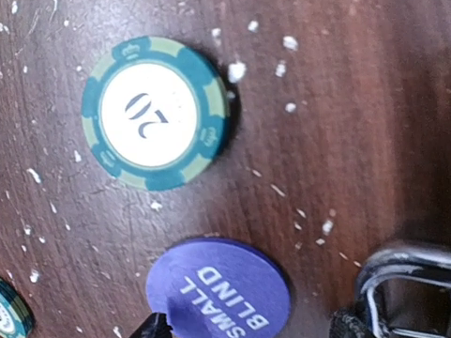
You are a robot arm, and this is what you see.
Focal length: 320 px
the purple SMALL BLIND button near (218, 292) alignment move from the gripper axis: 1.0 centimeters to the left; 1.2 centimeters up
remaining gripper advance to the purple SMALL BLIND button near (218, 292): 0.6 centimeters
